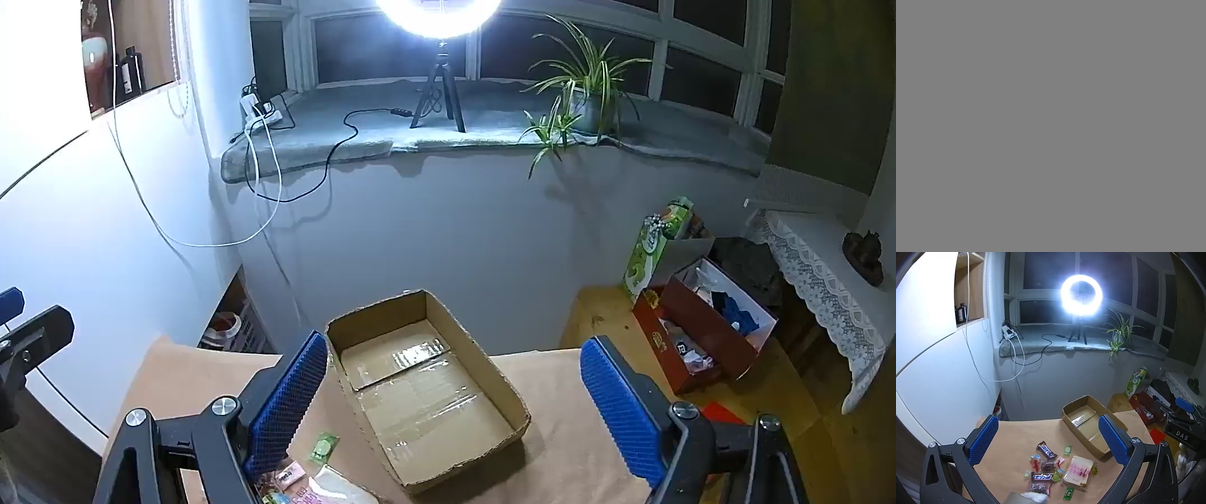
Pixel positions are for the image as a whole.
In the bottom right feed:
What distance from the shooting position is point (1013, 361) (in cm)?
75.2

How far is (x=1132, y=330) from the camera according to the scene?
4.464 ft

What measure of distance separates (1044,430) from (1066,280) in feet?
2.604

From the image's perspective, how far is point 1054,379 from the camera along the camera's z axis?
856mm

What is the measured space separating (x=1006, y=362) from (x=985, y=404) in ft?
1.033

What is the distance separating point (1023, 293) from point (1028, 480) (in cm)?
154.3

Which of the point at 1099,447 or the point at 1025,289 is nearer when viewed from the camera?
the point at 1099,447

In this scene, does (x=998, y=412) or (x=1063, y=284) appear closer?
(x=1063, y=284)

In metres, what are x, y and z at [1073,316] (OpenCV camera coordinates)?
(0.297, -0.782, 1.291)

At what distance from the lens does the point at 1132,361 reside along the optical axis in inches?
31.28

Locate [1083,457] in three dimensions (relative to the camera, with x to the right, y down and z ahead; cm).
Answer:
(12.5, 27.9, 35.5)

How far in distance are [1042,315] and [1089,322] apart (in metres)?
0.607

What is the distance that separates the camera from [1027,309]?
122.2cm

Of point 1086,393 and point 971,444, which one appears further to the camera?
point 1086,393

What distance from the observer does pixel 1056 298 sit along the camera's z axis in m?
1.144

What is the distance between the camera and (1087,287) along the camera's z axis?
30.05 inches

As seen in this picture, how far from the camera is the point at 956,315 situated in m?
0.454

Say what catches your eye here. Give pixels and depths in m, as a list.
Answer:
- bagged bread loaf [1078, 472]: 0.282 m
- paper-covered table [1016, 426]: 0.461 m
